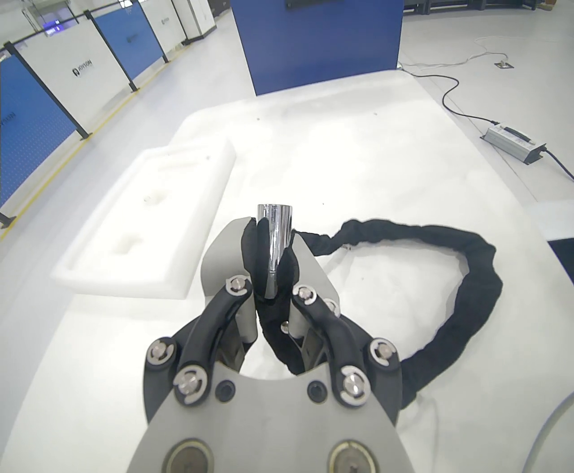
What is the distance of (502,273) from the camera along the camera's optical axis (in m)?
0.195

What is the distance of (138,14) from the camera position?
11.195 feet

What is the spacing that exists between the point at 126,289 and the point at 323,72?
689 millimetres

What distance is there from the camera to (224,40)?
427.3 centimetres

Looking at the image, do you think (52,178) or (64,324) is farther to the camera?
(52,178)

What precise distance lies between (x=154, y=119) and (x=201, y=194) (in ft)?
9.335

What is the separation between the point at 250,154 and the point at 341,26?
419mm

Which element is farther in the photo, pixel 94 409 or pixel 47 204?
pixel 47 204

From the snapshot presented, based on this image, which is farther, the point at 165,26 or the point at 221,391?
the point at 165,26

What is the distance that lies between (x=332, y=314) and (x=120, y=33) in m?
5.238

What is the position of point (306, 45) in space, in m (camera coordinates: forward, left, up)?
(0.531, -0.082, 0.504)

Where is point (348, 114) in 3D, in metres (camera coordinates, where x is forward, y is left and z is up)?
(0.428, -0.150, 0.255)

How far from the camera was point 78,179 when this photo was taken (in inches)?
79.46

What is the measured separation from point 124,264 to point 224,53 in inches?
181.78

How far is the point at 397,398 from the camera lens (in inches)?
2.38

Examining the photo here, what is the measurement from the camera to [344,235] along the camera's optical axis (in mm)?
240

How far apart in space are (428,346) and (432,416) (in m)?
0.051

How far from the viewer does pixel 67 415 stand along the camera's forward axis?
20.5 centimetres

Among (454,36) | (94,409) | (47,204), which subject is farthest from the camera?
(454,36)

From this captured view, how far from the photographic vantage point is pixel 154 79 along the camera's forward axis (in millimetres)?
3751

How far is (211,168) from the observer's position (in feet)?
1.153

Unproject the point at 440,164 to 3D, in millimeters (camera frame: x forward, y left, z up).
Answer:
(295, -236, 108)

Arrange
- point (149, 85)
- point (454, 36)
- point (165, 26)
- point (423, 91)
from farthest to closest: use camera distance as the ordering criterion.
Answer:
point (165, 26) → point (149, 85) → point (454, 36) → point (423, 91)
